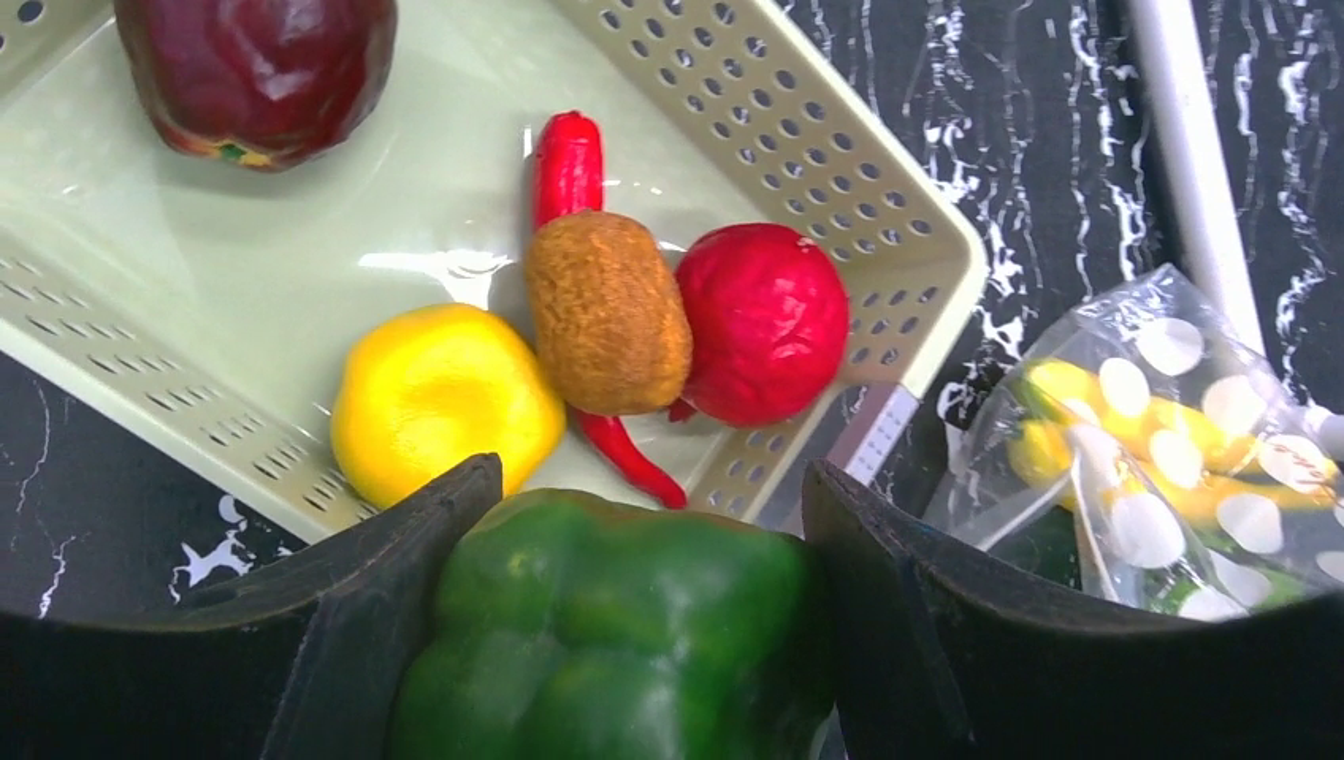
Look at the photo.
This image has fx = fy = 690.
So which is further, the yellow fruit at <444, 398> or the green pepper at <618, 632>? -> The yellow fruit, it's more distant.
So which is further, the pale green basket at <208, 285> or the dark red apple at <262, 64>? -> The pale green basket, it's more distant.
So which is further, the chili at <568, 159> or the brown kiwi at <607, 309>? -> The chili, it's more distant.
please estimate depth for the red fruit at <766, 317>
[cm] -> The depth is 22.7 cm.
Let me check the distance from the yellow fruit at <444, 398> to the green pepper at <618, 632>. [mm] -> About 140 mm apart.
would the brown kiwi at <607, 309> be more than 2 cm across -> Yes
